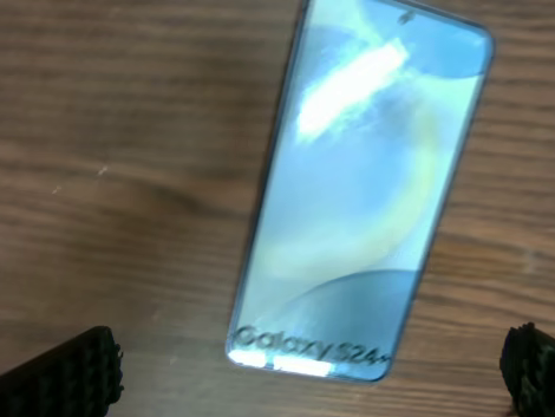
how far to strafe and how far to raise or lower to aim at the phone at pixel 390,59
Answer:
Right: 3.3 centimetres, up: 6.1 centimetres.
Tell me the distance from the viewpoint to the phone at pixel 390,59.
Answer:
Around 14.5 centimetres.
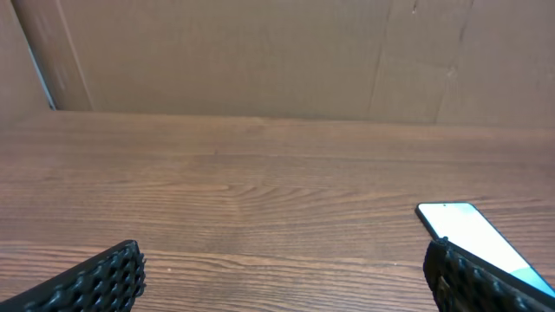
Tell me the distance from the viewpoint to the phone at pixel 453,220.
Answer:
Around 33.8 centimetres.
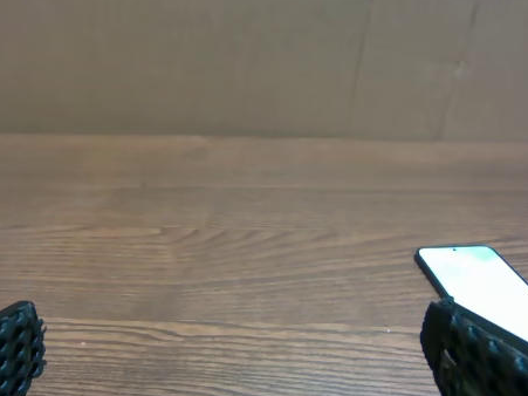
Tell me the distance from the viewpoint to the phone at pixel 472,277.
Answer:
Around 33.0 centimetres.
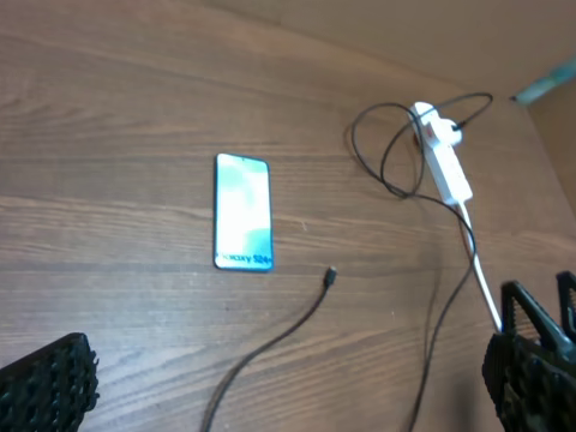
Tell me the distance from the viewpoint to the phone at pixel 241,173.
Answer:
Around 52.3 centimetres.
